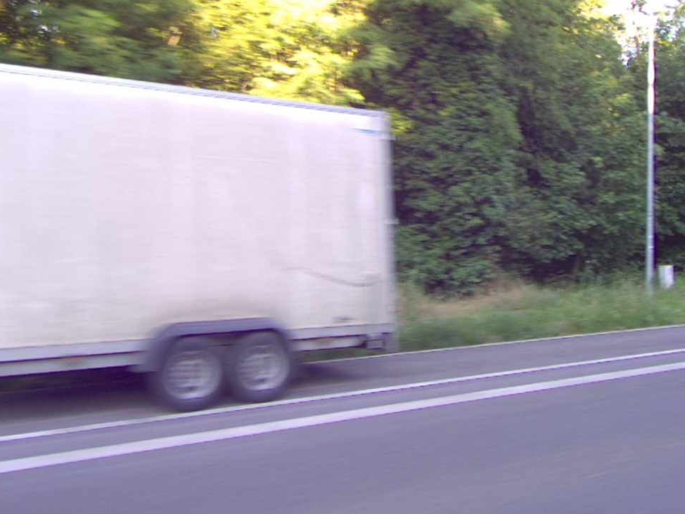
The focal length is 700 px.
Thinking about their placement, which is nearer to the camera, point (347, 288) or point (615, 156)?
point (347, 288)

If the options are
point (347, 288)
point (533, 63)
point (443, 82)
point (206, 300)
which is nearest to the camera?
point (206, 300)

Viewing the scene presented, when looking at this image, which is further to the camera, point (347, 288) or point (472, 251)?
point (472, 251)

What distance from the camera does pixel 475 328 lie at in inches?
435

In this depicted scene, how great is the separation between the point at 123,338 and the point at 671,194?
76.5ft

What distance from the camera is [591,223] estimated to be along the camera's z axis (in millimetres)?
20952

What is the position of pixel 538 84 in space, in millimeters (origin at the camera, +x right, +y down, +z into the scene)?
(5502, -4683, 20129)

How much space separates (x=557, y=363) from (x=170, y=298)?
186 inches

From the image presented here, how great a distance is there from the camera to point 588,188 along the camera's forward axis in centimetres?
2151

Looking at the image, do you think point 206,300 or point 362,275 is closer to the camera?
point 206,300

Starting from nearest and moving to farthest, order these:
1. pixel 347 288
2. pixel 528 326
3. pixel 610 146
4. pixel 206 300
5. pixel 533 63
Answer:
pixel 206 300, pixel 347 288, pixel 528 326, pixel 533 63, pixel 610 146

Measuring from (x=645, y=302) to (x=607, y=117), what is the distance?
39.3 feet

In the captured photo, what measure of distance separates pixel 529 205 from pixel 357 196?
12785 mm

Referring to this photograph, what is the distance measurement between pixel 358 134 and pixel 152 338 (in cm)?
307

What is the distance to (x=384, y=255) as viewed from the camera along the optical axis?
777cm

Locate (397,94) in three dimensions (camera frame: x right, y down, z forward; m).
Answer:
(1.41, -4.06, 18.16)

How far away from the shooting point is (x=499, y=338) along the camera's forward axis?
1082 cm

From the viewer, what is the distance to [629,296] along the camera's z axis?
13.8 meters

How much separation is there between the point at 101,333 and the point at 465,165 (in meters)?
12.8

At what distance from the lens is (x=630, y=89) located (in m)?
24.9

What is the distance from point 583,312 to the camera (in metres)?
13.2

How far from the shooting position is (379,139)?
301 inches

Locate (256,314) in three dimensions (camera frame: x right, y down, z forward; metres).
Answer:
(-0.83, 0.52, 6.64)
